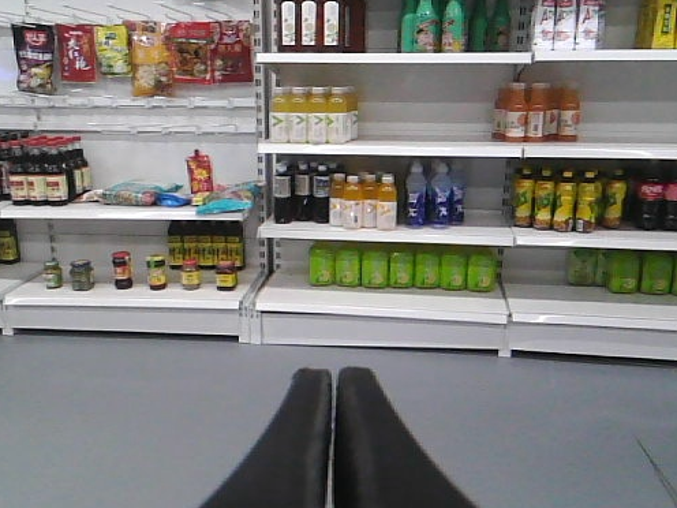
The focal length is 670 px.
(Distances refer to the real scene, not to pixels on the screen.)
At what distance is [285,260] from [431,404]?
988mm

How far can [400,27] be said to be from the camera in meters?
2.284

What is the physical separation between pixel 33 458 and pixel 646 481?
1.549 m

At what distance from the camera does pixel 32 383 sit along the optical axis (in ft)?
7.106

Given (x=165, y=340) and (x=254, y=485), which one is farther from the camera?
(x=165, y=340)

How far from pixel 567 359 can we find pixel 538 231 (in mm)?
450

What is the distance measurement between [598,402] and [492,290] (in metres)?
0.591

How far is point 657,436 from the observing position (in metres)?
1.874

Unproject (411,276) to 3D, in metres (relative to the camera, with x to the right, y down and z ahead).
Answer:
(0.272, 0.085, 2.523)

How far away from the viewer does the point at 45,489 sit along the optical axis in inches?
64.64

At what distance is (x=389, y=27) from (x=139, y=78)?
3.148ft

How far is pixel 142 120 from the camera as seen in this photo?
2663 millimetres

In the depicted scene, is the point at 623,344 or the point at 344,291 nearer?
the point at 623,344

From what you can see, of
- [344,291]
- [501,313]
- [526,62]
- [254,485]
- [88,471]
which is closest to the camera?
[254,485]

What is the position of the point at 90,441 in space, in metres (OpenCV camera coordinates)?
(-0.670, 0.509, 1.837)

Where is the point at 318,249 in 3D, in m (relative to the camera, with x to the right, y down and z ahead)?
(-0.076, -0.017, 2.536)

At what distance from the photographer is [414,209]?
2.369 m

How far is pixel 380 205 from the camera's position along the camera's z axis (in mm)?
2330

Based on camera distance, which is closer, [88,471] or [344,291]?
[88,471]

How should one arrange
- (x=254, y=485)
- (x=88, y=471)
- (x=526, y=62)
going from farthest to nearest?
1. (x=526, y=62)
2. (x=88, y=471)
3. (x=254, y=485)

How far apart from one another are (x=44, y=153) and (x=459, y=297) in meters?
1.596

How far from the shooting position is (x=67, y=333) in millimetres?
2532

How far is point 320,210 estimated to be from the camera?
2451 millimetres
